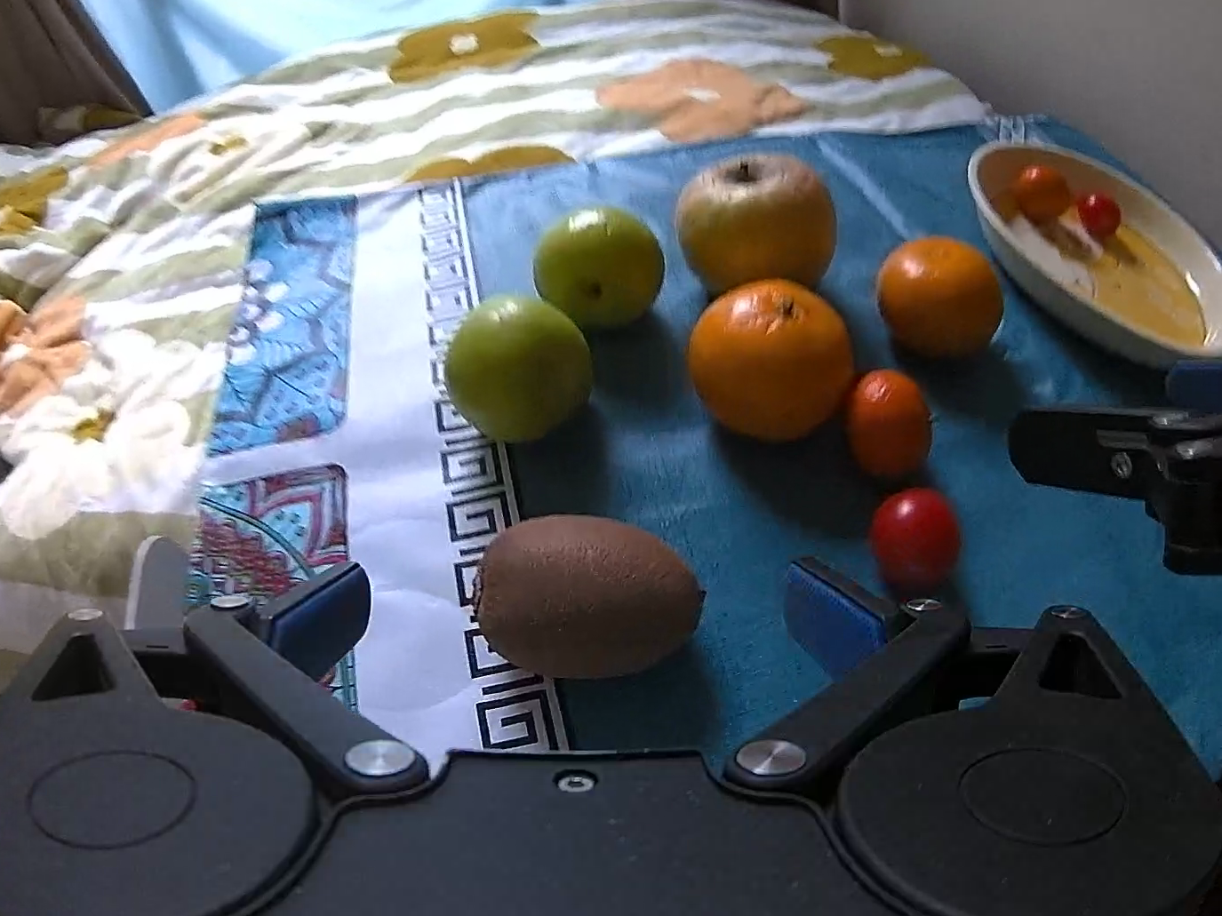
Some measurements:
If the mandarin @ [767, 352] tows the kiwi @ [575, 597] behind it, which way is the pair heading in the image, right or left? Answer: Right
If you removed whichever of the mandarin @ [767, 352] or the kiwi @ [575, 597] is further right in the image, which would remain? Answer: The kiwi
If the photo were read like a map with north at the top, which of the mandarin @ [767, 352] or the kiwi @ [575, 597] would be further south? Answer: The kiwi
